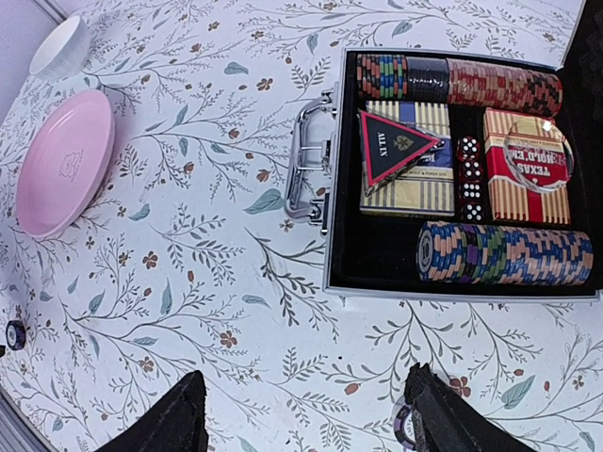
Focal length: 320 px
Suppose the picture is rotated 270 degrees counterclockwise. Is the pink plate near <66, 164> then in the bottom or top half?
Options: bottom | top
Answer:
top
After turning this image 90 degrees to the right, is the pink plate near <66, 164> in the bottom or top half?
Options: bottom | top
Answer:
top
